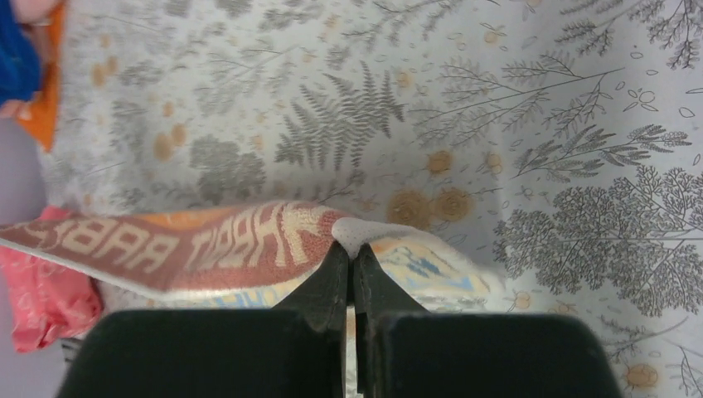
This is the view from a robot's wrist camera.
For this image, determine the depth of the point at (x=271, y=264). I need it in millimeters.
176
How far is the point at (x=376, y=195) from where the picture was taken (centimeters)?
34.8
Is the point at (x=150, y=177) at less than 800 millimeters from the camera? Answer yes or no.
Yes.
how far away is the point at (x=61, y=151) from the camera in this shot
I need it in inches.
24.9
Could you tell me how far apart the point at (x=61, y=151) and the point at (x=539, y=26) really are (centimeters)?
75.6
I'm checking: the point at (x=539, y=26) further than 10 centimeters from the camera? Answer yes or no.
Yes.
